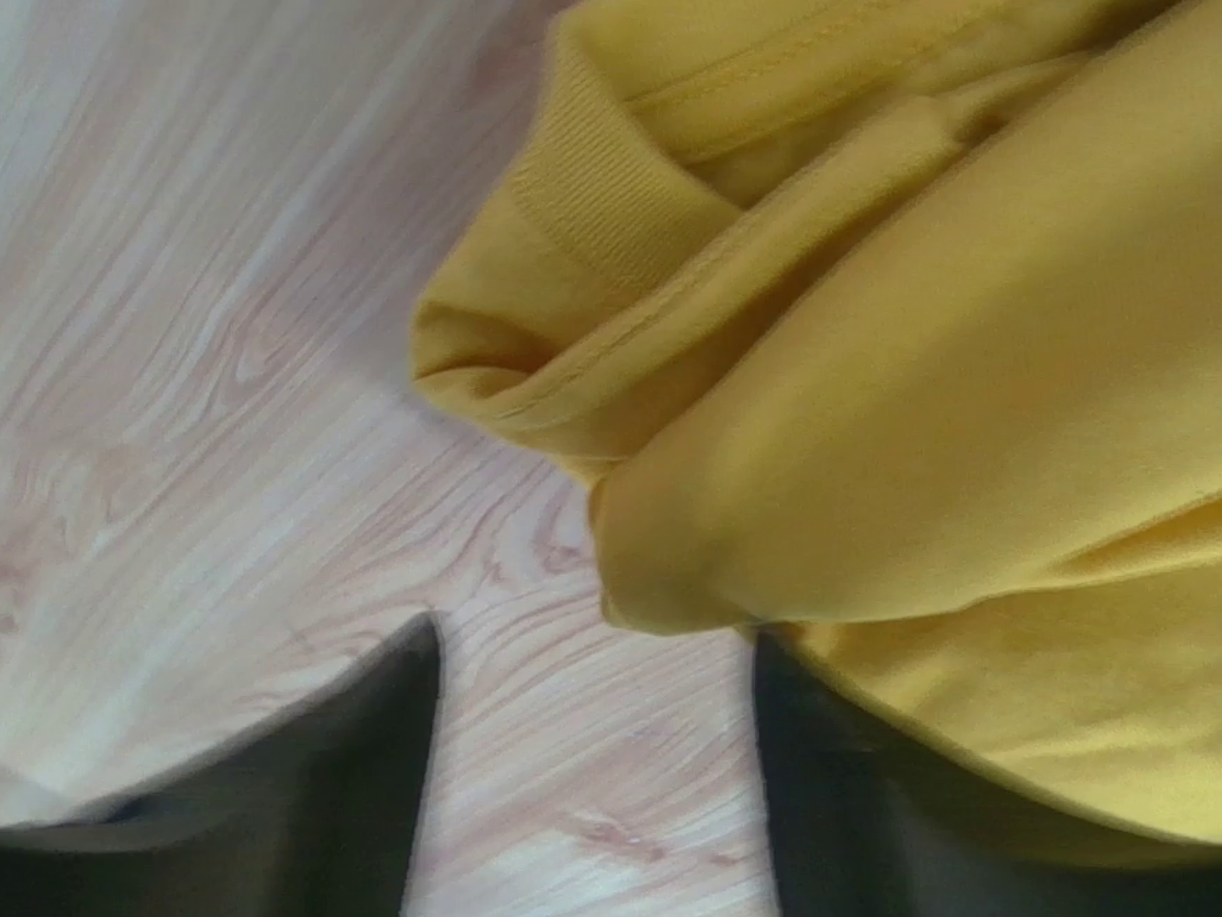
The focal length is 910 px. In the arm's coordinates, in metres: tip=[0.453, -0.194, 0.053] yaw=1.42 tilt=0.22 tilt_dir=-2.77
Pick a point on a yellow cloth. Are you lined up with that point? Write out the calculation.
Yellow cloth: pixel (961, 291)
Going straight down, the gripper lands at: (616, 492)
Error right in the picture ≈ 0.043 m
Error up in the picture ≈ 0.062 m
Picture right, in the arm's axes = (cos(yaw), sin(yaw)) = (cos(1.42), sin(1.42)) = (0.150, 0.989)
Picture up, in the arm's axes = (-sin(yaw), cos(yaw)) = (-0.989, 0.150)
Move = error right × picture right + error up × picture up = 0.043 × (0.150, 0.989) + 0.062 × (-0.989, 0.150) = (-0.055, 0.052) m
Target = tip + move = (0.453, -0.194) + (-0.055, 0.052) = (0.398, -0.142) m
Length of the move = √((-0.055)² + 0.052²) = 0.076 m
Lined up (within 0.02 m)? 0.076 ≥ 0.02, so no
